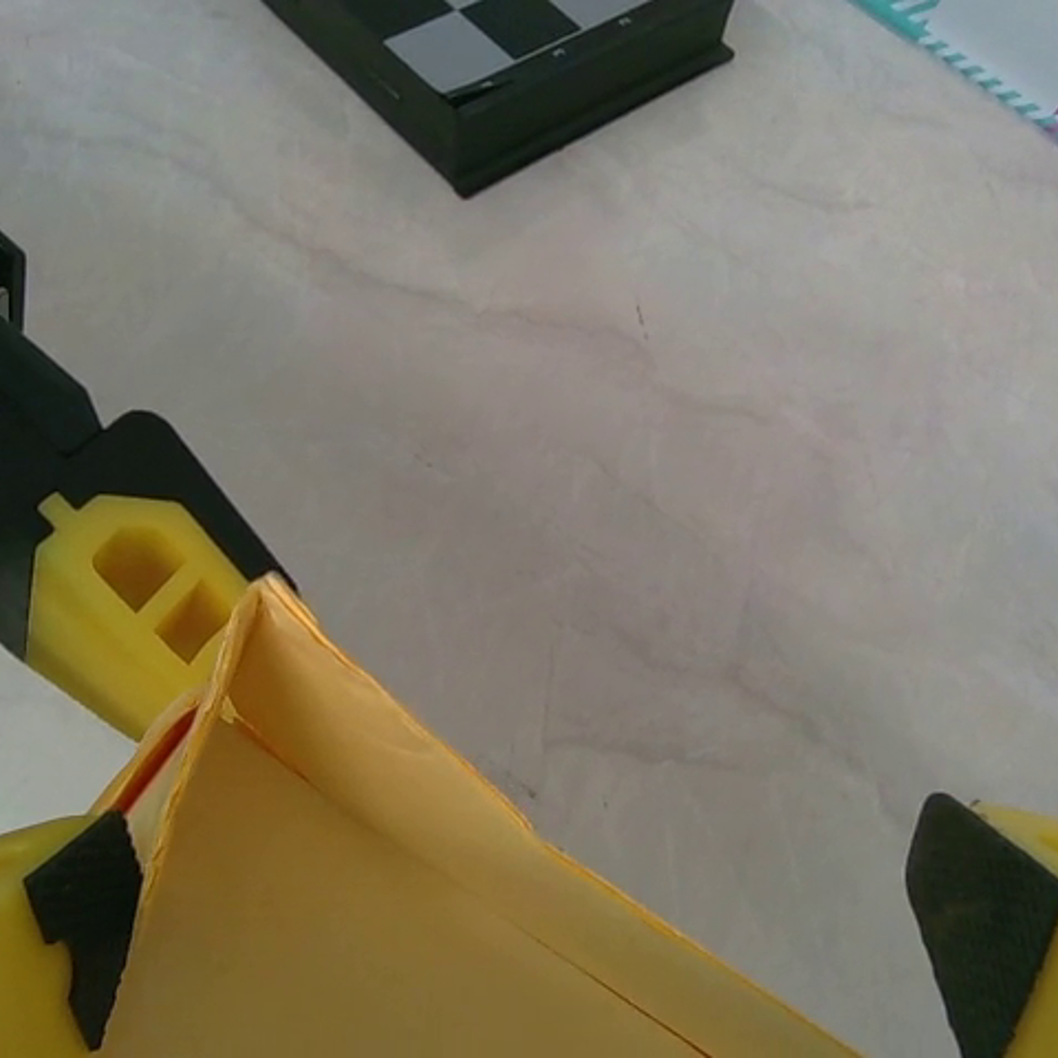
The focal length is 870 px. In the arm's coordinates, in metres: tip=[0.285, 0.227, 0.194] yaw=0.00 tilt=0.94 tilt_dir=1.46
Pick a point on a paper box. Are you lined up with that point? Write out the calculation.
Paper box: pixel (393, 926)
Going straight down, the gripper lands at: (513, 868)
Error right in the image ≈ -0.014 m
Error up in the image ≈ -0.006 m
Image right, in the arm's axes = (cos(yaw), sin(yaw)) = (cos(0.00), sin(0.00)) = (1.000, 0.000)
Image up, in the arm's axes = (-sin(yaw), cos(yaw)) = (0.000, 1.000)
Move = error right * image right + error up * image up = -0.014 * (1.000, 0.000) + (-0.006) * (0.000, 1.000) = (-0.014, -0.006) m
Target = tip + move = (0.285, 0.227) + (-0.014, -0.006) = (0.271, 0.221) m
Length of the move = sqrt((-0.014)^2 + (-0.006)^2) = 0.015 m
Lined up (within 0.02 m)? 0.015 < 0.02, so yes
